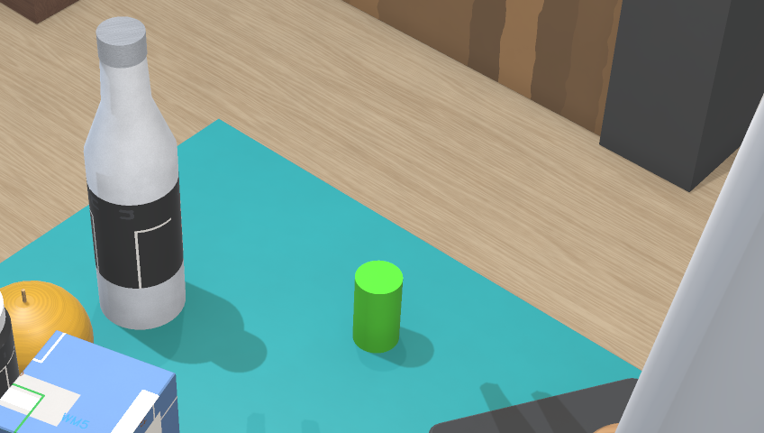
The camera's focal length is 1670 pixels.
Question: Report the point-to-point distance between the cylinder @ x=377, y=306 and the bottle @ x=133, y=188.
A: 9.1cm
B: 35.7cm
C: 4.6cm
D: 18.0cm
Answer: D

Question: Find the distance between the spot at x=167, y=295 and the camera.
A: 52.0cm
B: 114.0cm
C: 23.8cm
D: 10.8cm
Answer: B

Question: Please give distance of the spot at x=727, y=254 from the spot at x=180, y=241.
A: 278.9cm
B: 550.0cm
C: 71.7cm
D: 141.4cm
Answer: C

